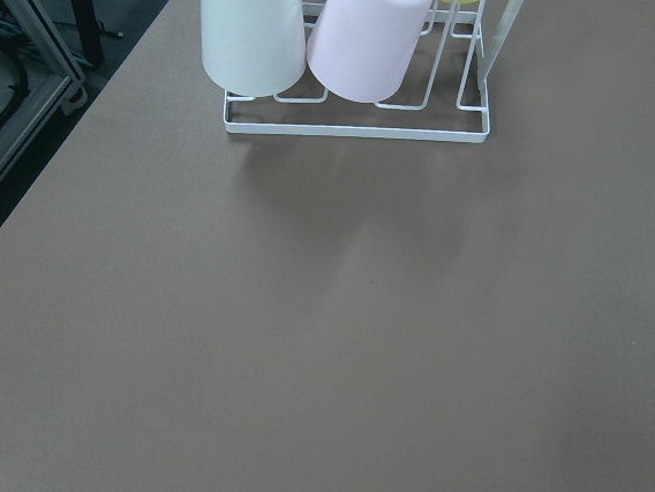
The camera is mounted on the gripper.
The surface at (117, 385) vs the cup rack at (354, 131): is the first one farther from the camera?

no

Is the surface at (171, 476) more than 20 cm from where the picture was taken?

yes

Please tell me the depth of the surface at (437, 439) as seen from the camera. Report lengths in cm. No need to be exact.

39 cm

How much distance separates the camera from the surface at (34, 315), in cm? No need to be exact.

40 cm

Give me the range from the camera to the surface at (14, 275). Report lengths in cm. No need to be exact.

41 cm

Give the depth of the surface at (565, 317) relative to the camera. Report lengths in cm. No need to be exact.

42 cm

